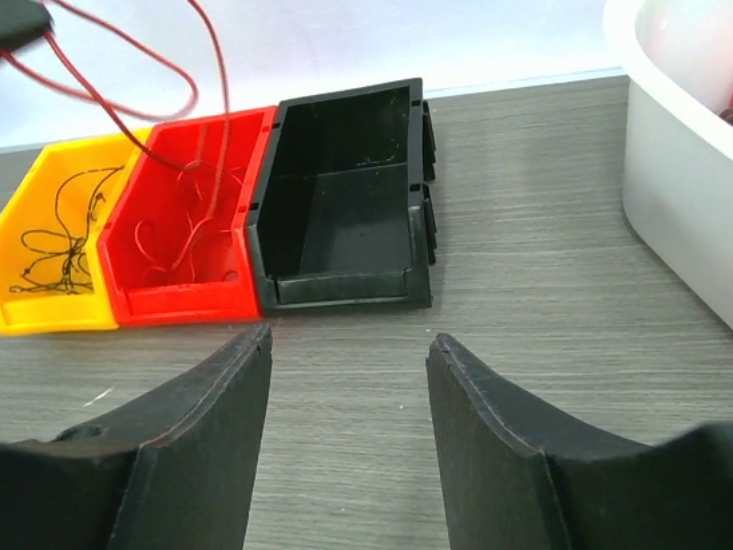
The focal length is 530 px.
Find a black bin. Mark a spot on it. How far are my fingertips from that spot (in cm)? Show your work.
Where the fingertips would meet: at (346, 344), depth ≈ 14.9 cm
Black bin: at (341, 288), depth ≈ 35.1 cm
Forward = object depth - fingertip depth = 35.1 - 14.9 = 20.2 cm
Right of the fingertips ≈ -0.7 cm
Down from the fingertips ≈ -1.3 cm
Straight-line distance = sqrt(forward^2 + right^2 + down^2) = sqrt(20.2^2 + (-0.7)^2 + (-1.3)^2) = 20.3 cm
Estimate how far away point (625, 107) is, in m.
0.44
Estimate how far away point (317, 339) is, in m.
0.38
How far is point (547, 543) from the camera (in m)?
0.06
